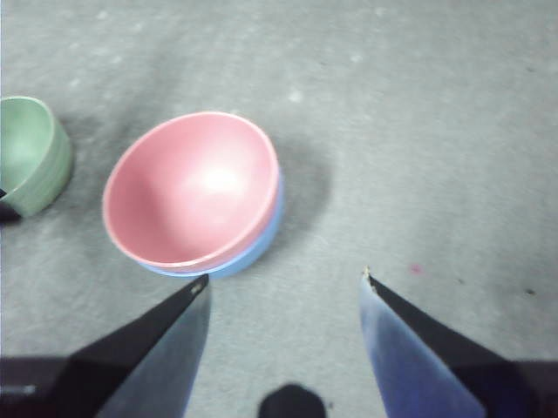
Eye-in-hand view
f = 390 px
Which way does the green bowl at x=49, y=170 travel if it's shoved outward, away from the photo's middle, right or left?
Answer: left
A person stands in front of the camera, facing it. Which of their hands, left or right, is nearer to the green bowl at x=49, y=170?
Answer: right
